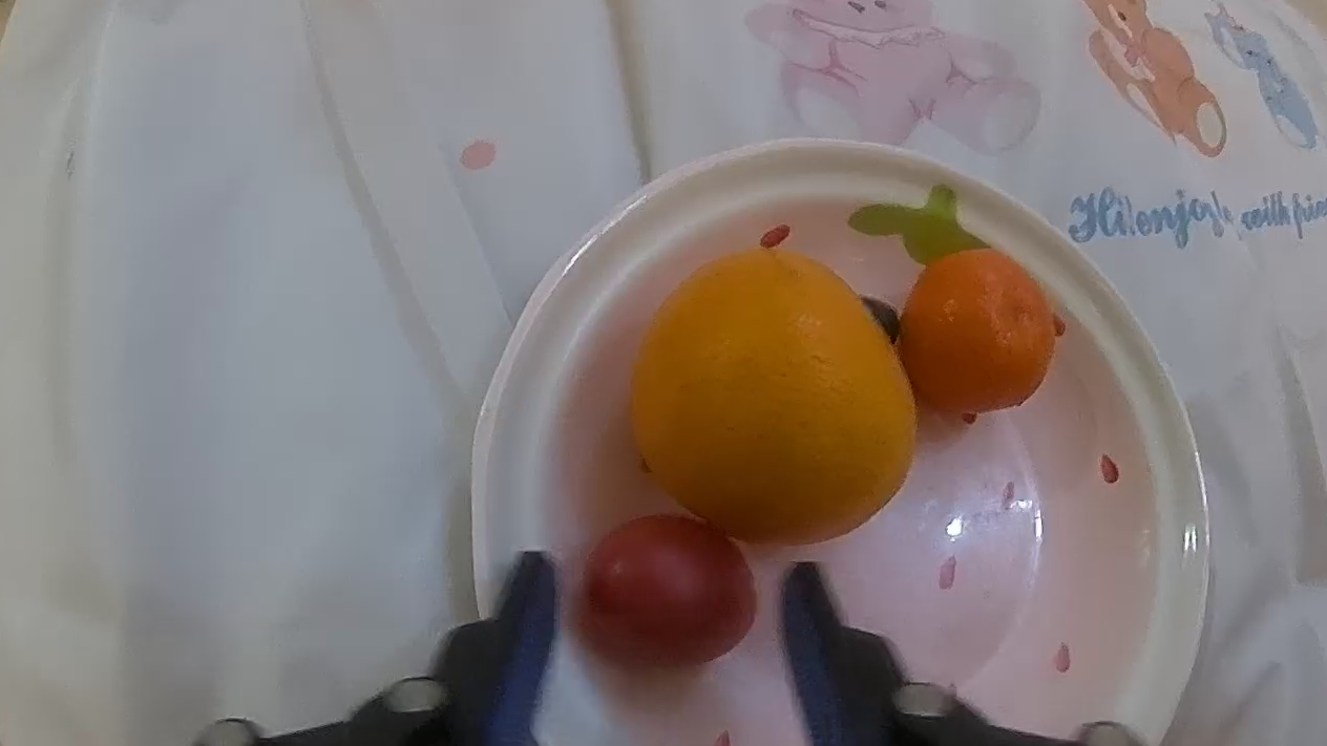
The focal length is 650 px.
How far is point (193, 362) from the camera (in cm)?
13.2
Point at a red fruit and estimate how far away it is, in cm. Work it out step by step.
Position in the image: (669, 606)
Edges: (577, 598), (755, 588)
Apparent size = √((755 − 577)² + (598 − 588)²) = 178 px
Real size ≈ 3.6 cm
Distance from the camera = focal length × real size ÷ apparent size = 650 × 3.6 ÷ 178 = 13.1 cm
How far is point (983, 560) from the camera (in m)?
0.16
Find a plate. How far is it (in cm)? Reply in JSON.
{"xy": [1178, 475], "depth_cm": 14.8}
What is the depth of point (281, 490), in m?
0.13
